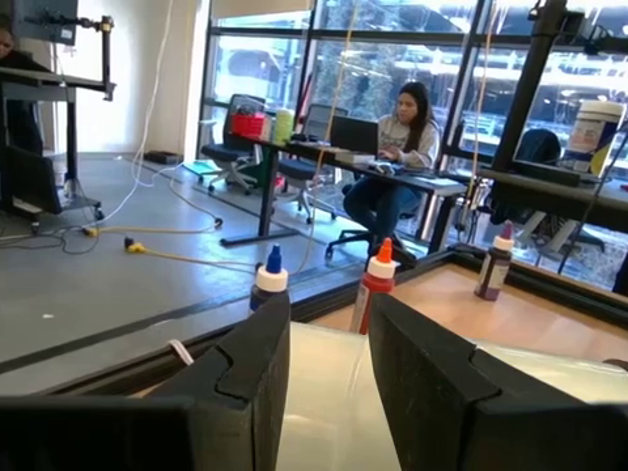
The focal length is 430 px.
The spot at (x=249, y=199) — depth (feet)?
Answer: approx. 14.5 ft
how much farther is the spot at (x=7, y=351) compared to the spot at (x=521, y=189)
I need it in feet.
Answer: approx. 1.9 ft
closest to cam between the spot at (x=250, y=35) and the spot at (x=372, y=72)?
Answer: the spot at (x=372, y=72)
